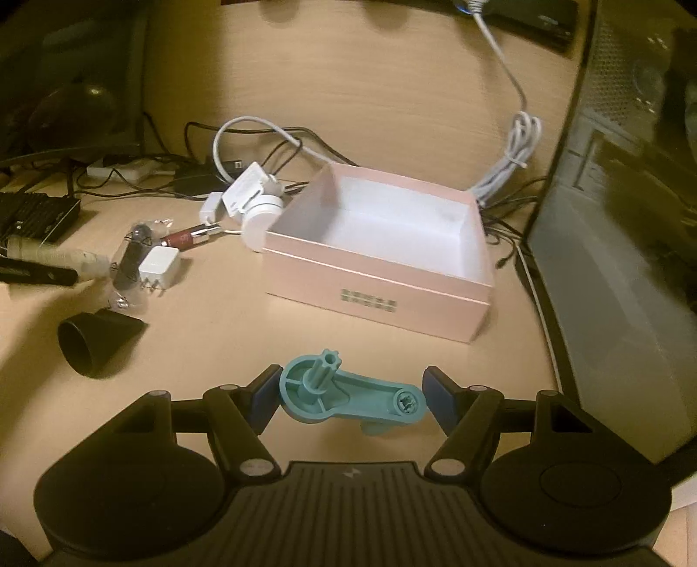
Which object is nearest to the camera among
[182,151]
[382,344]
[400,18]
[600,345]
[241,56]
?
[600,345]

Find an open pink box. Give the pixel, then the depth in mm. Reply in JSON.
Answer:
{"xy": [379, 279], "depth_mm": 263}

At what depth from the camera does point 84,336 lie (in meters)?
0.182

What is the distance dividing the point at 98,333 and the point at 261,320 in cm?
14.8

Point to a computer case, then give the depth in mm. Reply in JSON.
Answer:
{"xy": [619, 244], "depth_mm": 204}

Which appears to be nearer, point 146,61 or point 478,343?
point 478,343

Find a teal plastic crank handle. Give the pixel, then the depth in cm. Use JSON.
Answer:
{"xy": [349, 399], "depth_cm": 12.5}

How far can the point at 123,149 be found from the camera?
0.338 meters

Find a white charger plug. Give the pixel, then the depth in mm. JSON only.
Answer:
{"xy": [159, 268], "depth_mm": 283}

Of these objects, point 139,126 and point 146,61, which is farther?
point 146,61

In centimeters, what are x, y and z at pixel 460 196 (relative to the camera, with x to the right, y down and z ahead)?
(13.8, -12.3, 39.6)

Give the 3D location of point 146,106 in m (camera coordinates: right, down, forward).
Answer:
(-0.382, -0.340, 0.435)

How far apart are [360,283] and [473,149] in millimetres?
289

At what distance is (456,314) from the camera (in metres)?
0.269

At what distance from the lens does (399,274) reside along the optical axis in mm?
258

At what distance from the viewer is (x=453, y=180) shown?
0.445m

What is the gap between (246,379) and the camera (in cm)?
23.4

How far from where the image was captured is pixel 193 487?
45 millimetres

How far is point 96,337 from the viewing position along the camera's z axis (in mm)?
197

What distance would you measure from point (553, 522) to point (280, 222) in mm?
288

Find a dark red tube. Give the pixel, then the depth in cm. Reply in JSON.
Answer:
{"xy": [187, 238], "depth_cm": 33.2}

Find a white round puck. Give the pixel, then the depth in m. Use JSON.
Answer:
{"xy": [262, 216], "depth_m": 0.321}

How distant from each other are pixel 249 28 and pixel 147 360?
17.99 inches
